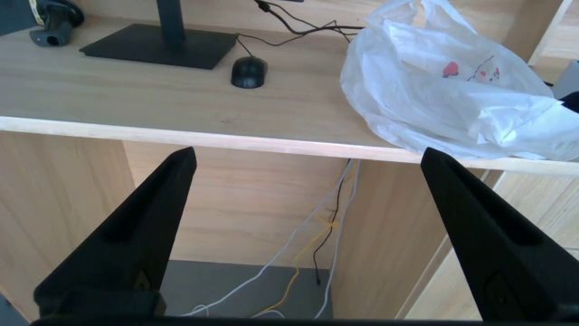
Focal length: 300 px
narrower than 7cm, the mouse at 250,66? yes
The mouse at 250,66 or the bag at 445,93, which one's closer? Tell me briefly. Closer: the bag
